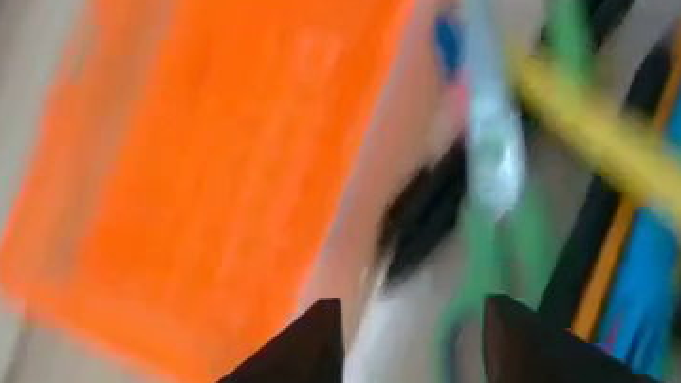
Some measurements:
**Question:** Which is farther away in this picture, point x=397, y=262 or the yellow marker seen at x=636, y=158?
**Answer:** point x=397, y=262

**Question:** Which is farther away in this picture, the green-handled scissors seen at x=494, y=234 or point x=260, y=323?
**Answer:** point x=260, y=323

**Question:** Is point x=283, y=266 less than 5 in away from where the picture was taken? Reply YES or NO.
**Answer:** NO

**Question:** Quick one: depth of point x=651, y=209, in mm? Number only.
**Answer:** 175

